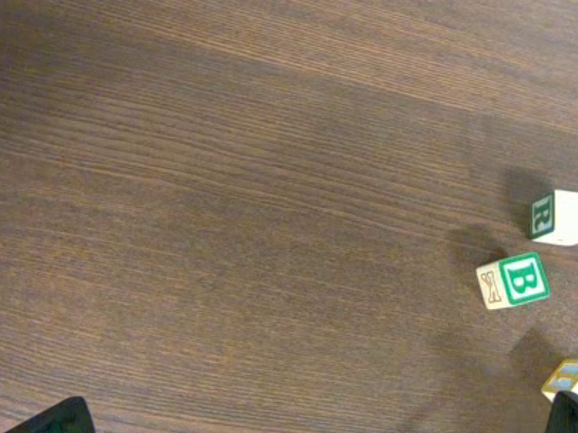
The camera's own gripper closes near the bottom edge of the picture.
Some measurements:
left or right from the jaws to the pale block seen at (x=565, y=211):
right
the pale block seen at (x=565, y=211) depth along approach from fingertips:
22 cm
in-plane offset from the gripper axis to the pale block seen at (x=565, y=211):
right: 16 cm; down: 4 cm
